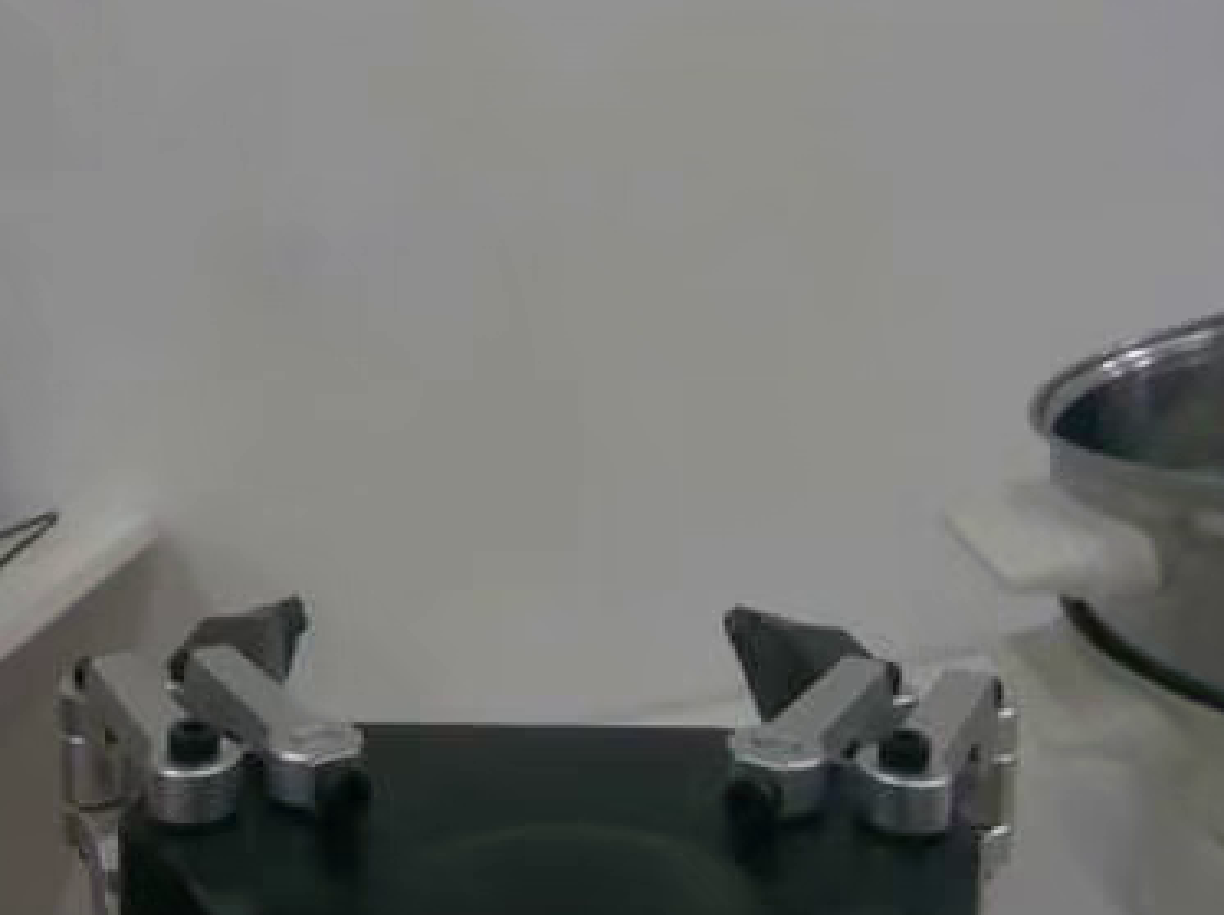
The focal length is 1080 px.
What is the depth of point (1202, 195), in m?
0.618
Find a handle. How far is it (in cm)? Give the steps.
Position in the image: (1051, 546)
Edge pixels: (959, 539), (1150, 539)
Span in the image = 1150 - 959 = 191 px
True span ≈ 6.1 cm
Depth = focal length * true span / span in the image = 1080 * 6.1 / 191 = 34.5 cm
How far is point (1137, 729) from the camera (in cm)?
35.3
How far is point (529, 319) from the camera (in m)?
0.687
